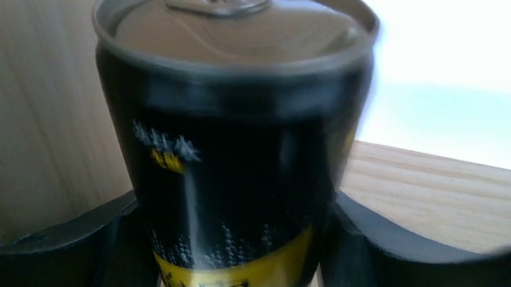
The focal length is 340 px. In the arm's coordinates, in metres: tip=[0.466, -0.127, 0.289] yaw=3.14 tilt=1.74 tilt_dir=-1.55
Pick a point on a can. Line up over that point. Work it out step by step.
Can: at (240, 145)
Where the gripper would land: (232, 250)
Error right in the image ~ -0.005 m (measured in the arm's xy plane; from this camera angle, the point appears right of the landing spot)
Error up in the image ~ -0.052 m (measured in the arm's xy plane; from this camera angle, the point appears above the landing spot)
Image right, in the arm's axes = (cos(yaw), sin(yaw)) = (cos(3.14), sin(3.14)) = (-1.000, 0.002)
Image up, in the arm's axes = (-sin(yaw), cos(yaw)) = (-0.002, -1.000)
Move = error right * image right + error up * image up = -0.005 * (-1.000, 0.002) + (-0.052) * (-0.002, -1.000) = (0.005, 0.052) m
Goal = tip + move = (0.466, -0.127) + (0.005, 0.052) = (0.471, -0.075) m
Distance to move = sqrt(0.005**2 + 0.052**2) = 0.052 m
Lined up before the move (within 0.02 m)? 0.052 >= 0.02, so no
